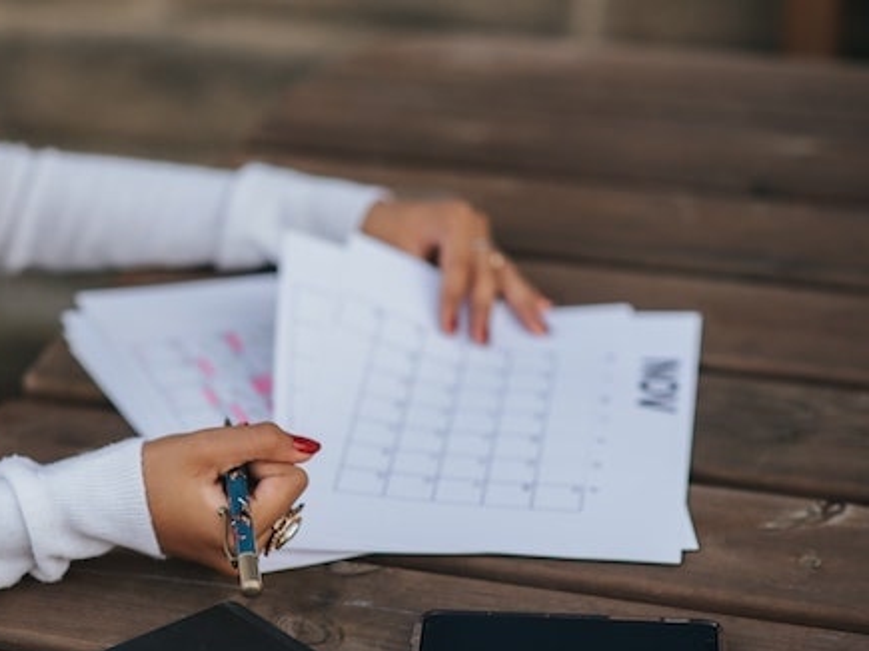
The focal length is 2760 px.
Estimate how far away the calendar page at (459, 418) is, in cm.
158.9
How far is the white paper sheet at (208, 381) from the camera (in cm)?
169.8
